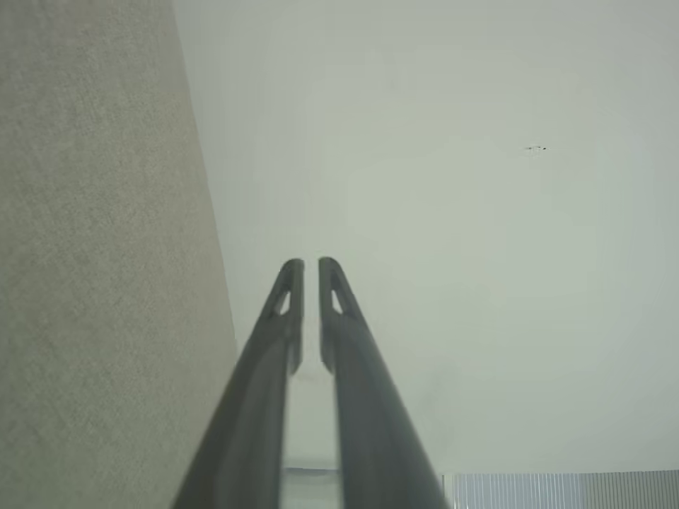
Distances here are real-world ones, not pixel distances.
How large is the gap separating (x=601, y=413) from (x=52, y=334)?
1.16m

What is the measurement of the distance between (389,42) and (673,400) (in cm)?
107.8

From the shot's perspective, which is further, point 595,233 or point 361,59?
point 595,233

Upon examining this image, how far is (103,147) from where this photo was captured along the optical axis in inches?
7.63

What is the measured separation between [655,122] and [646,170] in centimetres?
8.1

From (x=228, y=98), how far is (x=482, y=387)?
33.57 inches

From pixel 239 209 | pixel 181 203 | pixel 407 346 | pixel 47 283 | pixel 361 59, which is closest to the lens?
pixel 47 283

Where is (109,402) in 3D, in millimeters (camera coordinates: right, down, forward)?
(-143, 93, 207)

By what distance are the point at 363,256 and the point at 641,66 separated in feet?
1.74

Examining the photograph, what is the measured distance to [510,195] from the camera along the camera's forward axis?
0.62 m

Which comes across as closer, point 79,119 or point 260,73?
point 79,119

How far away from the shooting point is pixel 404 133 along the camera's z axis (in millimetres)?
566

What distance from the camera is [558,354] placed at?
81.1cm

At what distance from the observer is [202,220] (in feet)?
1.16

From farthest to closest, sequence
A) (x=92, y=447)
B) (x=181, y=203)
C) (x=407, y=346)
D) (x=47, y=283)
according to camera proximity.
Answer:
1. (x=407, y=346)
2. (x=181, y=203)
3. (x=92, y=447)
4. (x=47, y=283)

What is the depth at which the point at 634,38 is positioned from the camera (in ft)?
1.55

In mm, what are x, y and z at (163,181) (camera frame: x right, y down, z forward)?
(-142, -59, 269)

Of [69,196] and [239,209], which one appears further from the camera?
[239,209]

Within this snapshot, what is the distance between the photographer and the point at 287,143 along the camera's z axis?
0.57m

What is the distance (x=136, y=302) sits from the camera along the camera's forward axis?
0.23 m

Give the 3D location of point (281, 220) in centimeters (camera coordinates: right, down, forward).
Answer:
(-11.3, -6.6, 65.5)

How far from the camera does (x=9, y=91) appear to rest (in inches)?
5.23

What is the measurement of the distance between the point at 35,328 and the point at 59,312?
1.4 centimetres
